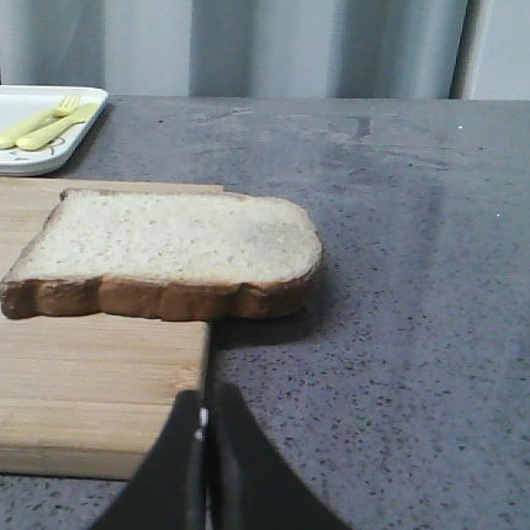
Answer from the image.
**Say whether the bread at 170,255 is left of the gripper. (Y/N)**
Y

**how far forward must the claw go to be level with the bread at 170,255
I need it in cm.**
about 15.6 cm

